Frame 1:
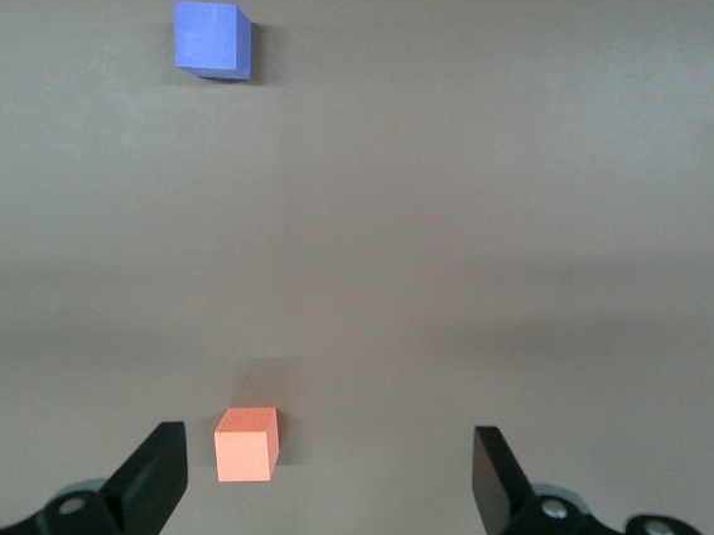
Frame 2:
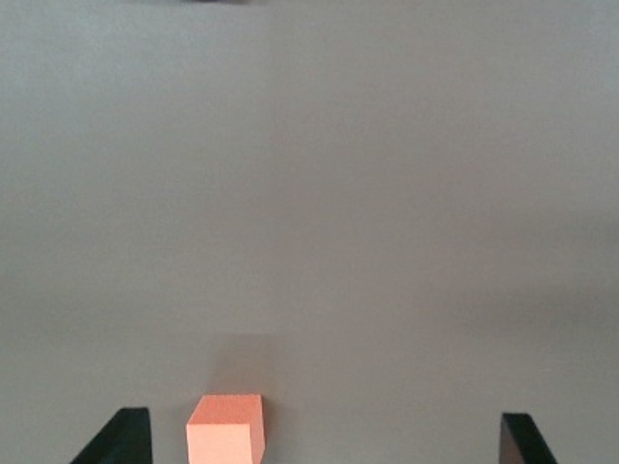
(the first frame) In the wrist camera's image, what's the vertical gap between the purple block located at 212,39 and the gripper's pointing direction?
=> up by 9.1 inches
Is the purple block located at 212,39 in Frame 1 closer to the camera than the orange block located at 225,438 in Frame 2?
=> yes
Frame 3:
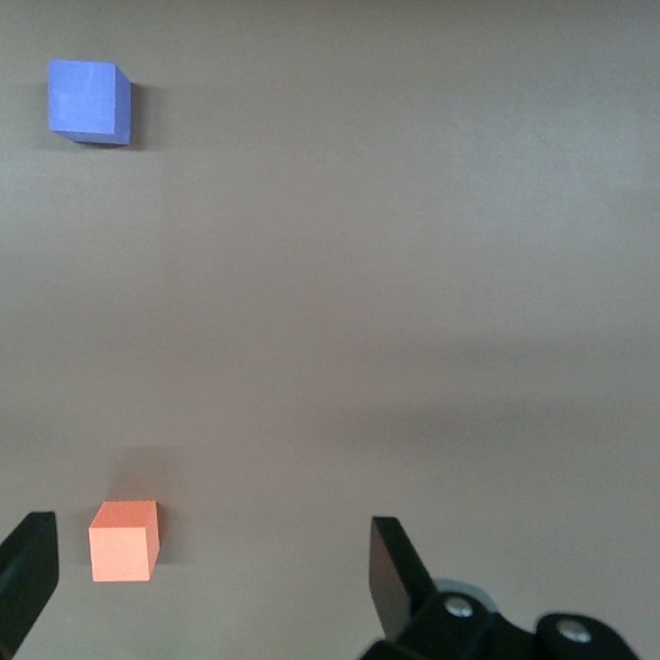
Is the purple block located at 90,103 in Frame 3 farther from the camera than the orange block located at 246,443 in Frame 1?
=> no
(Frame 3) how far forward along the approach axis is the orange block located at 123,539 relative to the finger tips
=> 14.5 inches
